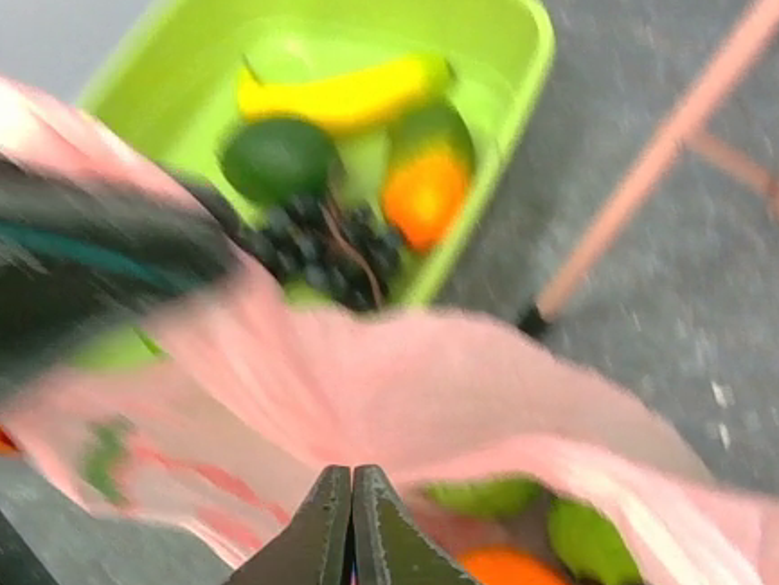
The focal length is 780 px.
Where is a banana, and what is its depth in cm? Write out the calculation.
Pixel: (355, 101)
Edges: (238, 101), (443, 92)
Apparent size = √((443 - 238)² + (101 - 92)²) = 205 px
Actual size ≈ 14.6 cm
Distance = focal length · actual size / apparent size = 780 · 14.6 / 205 = 55.6 cm
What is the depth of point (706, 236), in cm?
48.3
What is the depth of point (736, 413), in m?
0.44
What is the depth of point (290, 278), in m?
0.50
